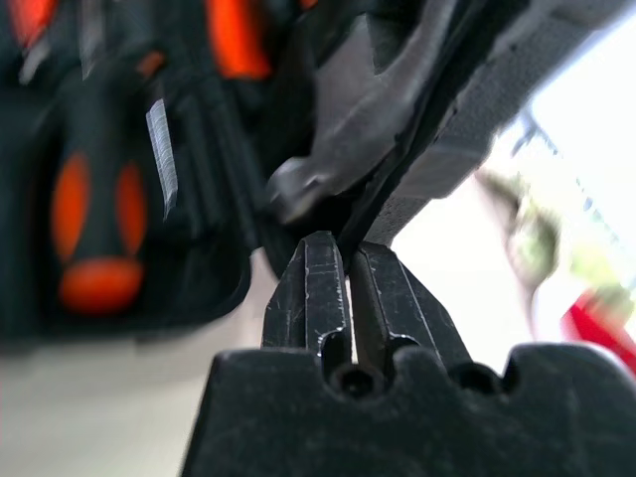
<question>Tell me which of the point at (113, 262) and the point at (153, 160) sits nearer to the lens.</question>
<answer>The point at (113, 262).</answer>
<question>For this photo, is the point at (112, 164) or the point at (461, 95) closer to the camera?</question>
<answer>The point at (461, 95).</answer>
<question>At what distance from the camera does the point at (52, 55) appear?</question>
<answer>14.0 cm.</answer>
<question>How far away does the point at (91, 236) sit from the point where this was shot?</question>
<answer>11.5 cm.</answer>
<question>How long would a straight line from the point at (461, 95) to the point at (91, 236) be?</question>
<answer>10.7 cm.</answer>
